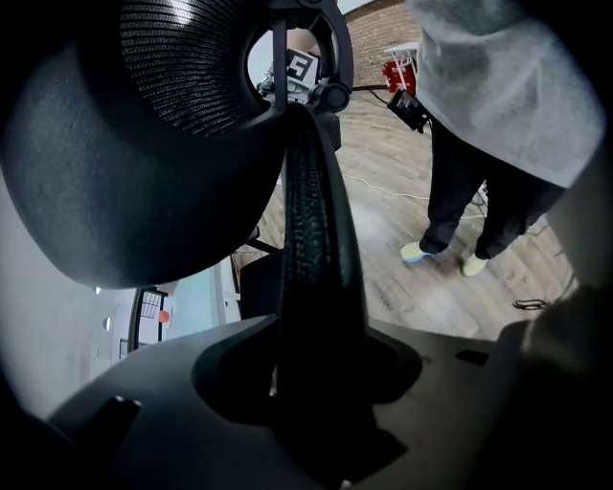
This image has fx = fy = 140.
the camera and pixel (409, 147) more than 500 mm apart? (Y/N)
Y
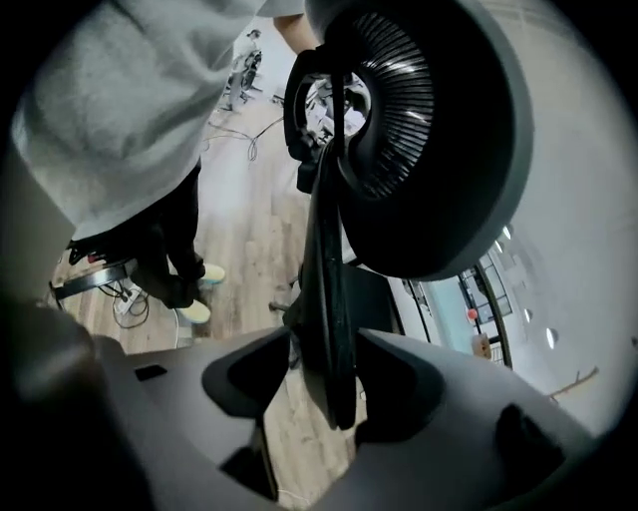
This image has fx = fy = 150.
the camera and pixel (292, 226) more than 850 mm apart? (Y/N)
Y
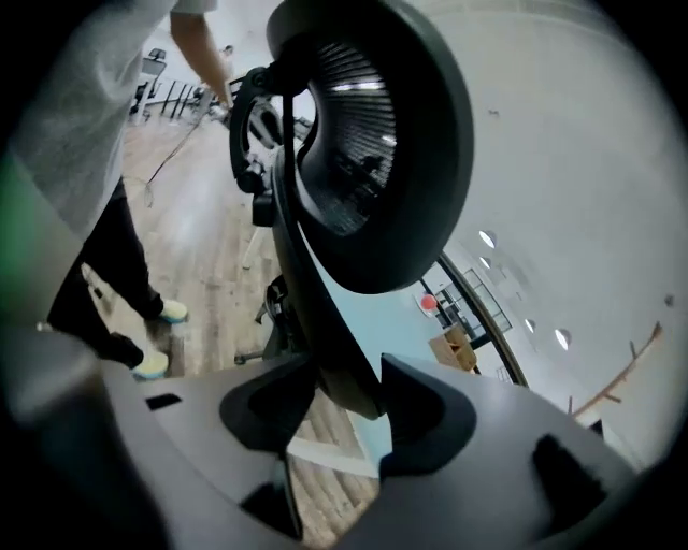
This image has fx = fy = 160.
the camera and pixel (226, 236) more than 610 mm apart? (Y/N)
Y
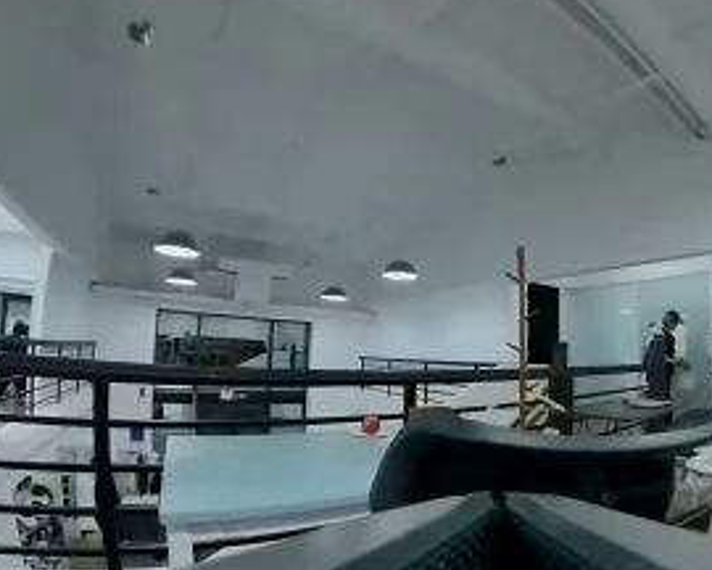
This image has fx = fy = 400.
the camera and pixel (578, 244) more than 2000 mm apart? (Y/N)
Y
